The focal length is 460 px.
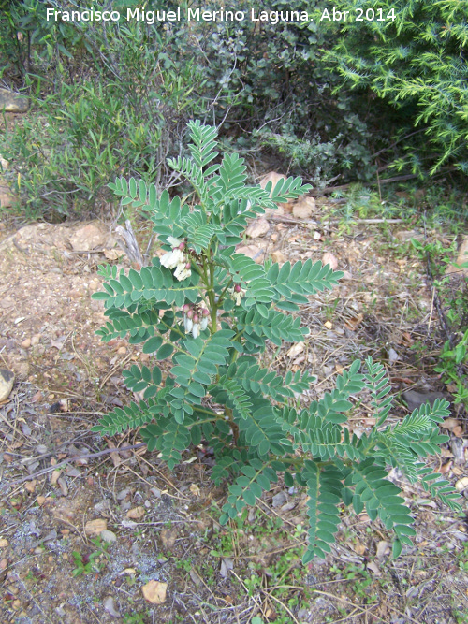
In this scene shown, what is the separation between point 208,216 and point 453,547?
167cm

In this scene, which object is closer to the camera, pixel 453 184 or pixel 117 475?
pixel 117 475

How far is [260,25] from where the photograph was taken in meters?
3.46

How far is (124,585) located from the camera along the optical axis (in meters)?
1.76

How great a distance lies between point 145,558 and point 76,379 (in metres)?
0.97

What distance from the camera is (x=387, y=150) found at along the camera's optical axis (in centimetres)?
350

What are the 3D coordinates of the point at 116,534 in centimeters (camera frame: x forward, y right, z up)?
(189, -48, -91)

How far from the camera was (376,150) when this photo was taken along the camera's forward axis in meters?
3.66

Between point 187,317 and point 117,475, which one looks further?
point 117,475

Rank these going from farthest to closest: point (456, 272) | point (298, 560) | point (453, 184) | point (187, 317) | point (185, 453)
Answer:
point (453, 184)
point (456, 272)
point (185, 453)
point (298, 560)
point (187, 317)

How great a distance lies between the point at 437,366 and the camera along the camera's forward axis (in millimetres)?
2373

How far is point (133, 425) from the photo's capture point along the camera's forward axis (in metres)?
1.73

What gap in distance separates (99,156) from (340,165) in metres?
1.76

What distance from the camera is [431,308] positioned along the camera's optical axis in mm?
2707

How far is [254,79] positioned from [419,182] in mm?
1483

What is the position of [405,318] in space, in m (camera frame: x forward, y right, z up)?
(2.69, 1.00, -0.04)

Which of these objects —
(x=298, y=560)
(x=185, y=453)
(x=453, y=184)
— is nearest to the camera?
(x=298, y=560)

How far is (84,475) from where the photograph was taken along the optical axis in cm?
206

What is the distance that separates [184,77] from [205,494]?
8.73 feet

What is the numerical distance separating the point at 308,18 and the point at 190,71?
883 millimetres

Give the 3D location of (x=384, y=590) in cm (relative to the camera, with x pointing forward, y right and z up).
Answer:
(178, 58, -107)

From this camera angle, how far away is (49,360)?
2.47 m

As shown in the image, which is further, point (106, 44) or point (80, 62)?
point (80, 62)
